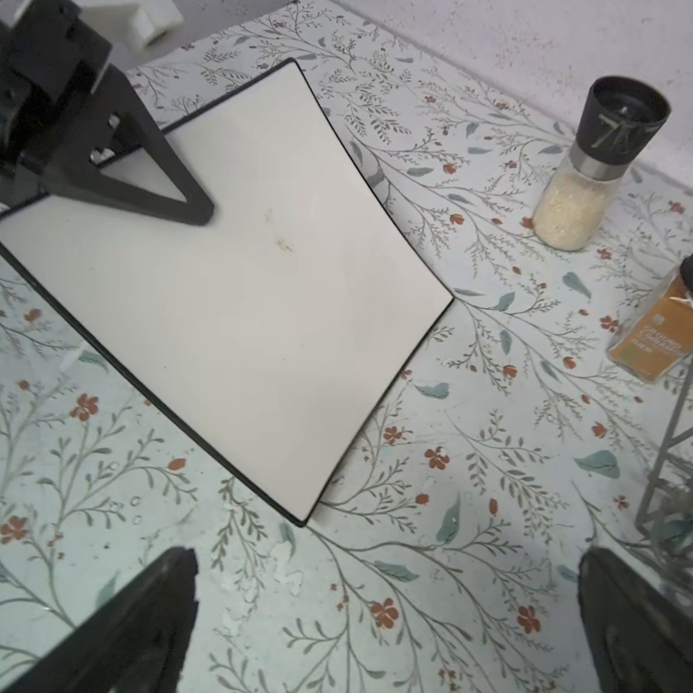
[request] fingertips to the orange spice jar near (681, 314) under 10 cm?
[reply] Nope.
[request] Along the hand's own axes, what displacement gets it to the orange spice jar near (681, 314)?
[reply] Right by 20.3 cm; down by 2.5 cm; forward by 19.4 cm.
